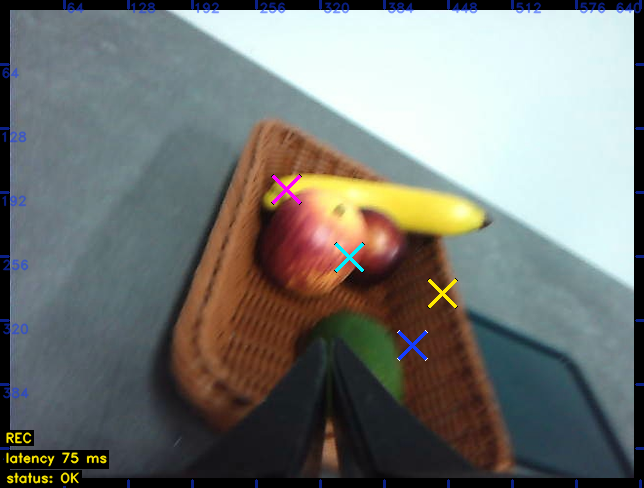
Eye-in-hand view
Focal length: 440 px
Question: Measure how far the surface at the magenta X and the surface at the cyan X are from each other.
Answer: 0.084 meters.

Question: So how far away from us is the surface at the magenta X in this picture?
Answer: 0.349 meters.

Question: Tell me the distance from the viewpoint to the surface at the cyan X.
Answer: 0.303 meters.

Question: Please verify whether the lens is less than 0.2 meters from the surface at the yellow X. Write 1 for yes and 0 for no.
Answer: 0

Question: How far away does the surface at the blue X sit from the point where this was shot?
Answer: 0.336 meters.

